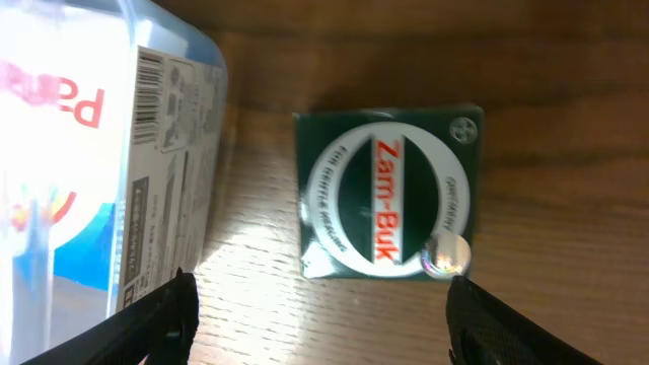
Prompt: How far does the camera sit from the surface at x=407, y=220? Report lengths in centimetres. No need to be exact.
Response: Maybe 12 cm.

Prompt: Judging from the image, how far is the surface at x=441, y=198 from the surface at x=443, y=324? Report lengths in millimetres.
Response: About 71 mm apart.

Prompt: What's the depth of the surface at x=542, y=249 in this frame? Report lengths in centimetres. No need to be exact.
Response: It's roughly 14 cm from the lens.

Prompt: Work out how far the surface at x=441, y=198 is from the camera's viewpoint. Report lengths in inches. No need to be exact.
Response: Estimated at 4 in.

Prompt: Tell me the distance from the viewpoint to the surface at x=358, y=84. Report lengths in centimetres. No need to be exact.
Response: Estimated at 13 cm.

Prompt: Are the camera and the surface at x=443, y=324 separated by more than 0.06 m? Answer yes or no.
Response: yes

